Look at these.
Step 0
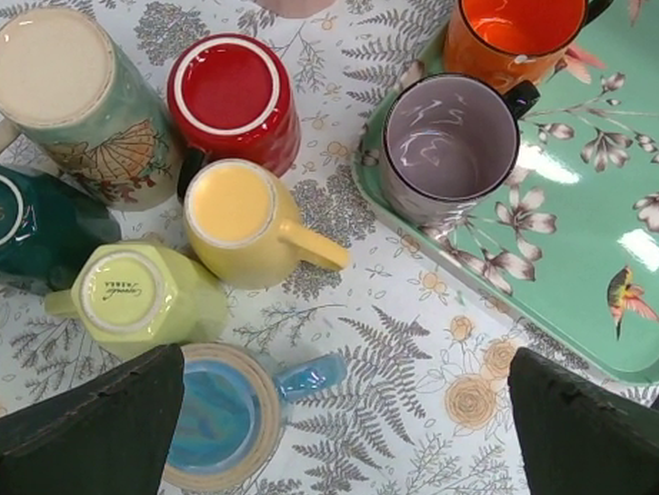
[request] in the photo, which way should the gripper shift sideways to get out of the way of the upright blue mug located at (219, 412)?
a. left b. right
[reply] b
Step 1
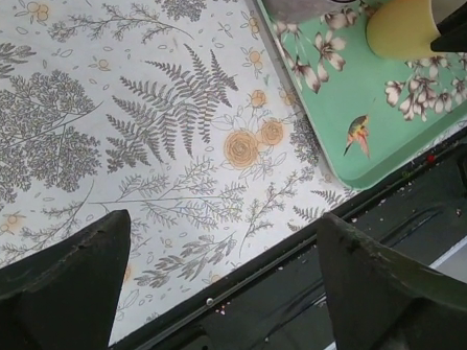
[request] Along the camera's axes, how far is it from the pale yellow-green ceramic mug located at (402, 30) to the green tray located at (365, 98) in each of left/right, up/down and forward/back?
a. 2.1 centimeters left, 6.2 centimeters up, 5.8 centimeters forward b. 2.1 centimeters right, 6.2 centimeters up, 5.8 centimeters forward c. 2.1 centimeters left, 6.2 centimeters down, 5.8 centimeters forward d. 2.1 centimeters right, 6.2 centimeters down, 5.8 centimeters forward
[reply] c
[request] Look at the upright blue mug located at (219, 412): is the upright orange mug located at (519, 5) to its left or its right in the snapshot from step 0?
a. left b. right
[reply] b
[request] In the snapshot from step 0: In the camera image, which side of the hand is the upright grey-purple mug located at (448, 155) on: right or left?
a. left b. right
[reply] b
